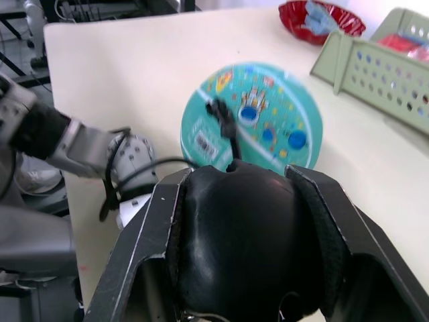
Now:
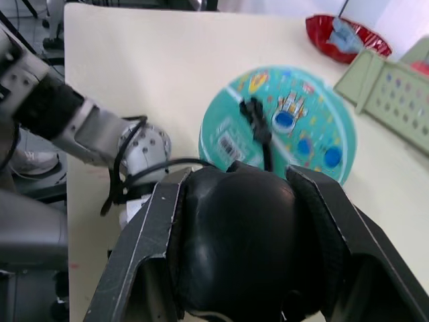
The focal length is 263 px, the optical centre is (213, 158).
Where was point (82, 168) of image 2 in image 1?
[80, 180]
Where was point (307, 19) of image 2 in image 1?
[280, 7]
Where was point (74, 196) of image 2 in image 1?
[75, 205]
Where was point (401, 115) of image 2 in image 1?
[376, 89]
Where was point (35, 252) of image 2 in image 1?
[50, 262]
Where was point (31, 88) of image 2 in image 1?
[22, 116]
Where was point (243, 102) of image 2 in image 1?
[209, 104]
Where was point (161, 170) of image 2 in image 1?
[148, 173]
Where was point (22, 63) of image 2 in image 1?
[11, 95]
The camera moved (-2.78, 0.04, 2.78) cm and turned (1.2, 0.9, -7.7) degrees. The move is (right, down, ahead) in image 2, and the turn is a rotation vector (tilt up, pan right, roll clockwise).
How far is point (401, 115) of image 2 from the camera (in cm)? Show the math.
In image 1: (376, 89)
Lens distortion: too large to triangulate
Depth by eye ≈ 46.5 cm
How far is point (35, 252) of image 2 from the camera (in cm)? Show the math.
In image 1: (50, 262)
Lens distortion: small
With the camera's turn undone = (50, 262) rotated by (-1.2, -0.9, 7.7) degrees = (30, 246)
Parallax in y = 246 - 252 = -6 px, too small to triangulate
Depth by eye ≈ 42.4 cm
